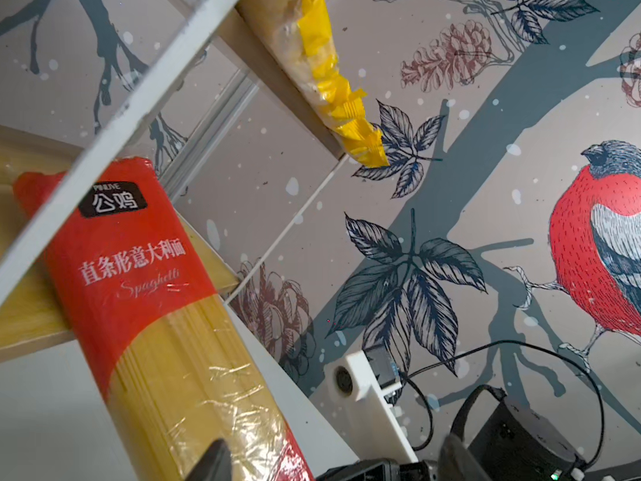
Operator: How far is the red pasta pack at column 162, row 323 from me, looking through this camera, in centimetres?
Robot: 22.7
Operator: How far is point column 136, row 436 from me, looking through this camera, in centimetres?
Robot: 20.3
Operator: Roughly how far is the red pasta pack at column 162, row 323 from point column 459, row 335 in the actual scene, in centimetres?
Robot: 58.5
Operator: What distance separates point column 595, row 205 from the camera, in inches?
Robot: 24.9
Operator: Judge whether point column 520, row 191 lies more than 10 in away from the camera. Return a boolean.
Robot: true
